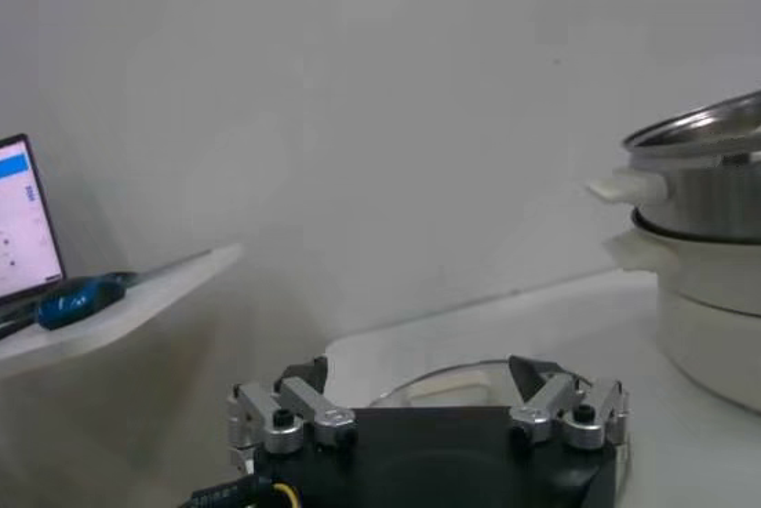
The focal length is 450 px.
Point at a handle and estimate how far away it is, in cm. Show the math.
Location: (637, 188)
Endpoints: (588, 182), (667, 190)
Apparent size = sqrt((667 - 588)^2 + (190 - 182)^2) = 79 px
True size ≈ 6.9 cm
Distance from the camera = focal length * true size / apparent size = 450 * 6.9 / 79 = 39.3 cm
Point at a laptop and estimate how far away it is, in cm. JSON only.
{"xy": [7, 265], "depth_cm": 70.8}
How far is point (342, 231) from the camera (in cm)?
74.0
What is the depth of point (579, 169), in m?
0.678
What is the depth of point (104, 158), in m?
0.760
